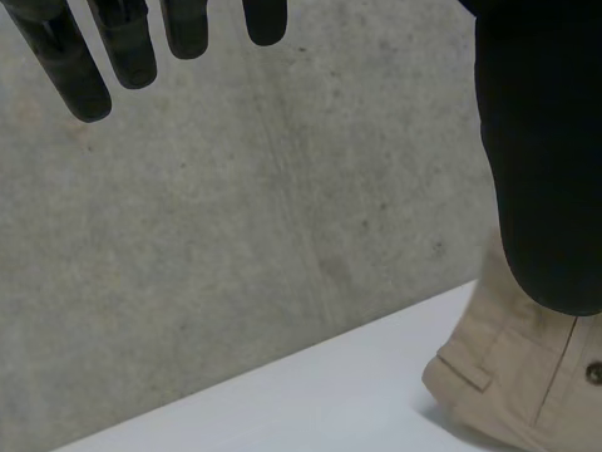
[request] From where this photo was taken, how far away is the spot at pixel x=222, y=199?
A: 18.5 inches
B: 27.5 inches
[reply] B
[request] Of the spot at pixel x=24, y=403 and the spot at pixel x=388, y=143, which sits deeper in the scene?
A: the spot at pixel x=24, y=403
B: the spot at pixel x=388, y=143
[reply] B
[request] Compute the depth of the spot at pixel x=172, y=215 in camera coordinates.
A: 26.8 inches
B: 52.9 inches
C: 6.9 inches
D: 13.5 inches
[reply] A
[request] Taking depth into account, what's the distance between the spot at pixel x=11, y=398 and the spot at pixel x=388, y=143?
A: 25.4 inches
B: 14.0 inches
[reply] A
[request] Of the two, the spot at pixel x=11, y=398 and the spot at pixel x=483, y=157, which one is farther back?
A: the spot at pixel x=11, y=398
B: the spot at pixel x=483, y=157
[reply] B
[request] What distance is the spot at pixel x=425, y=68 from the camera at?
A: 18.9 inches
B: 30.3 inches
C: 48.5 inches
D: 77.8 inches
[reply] B
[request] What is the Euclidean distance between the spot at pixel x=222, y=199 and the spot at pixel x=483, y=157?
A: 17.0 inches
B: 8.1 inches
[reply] A
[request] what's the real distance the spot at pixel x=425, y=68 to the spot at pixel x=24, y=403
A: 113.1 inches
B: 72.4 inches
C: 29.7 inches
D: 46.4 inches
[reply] C
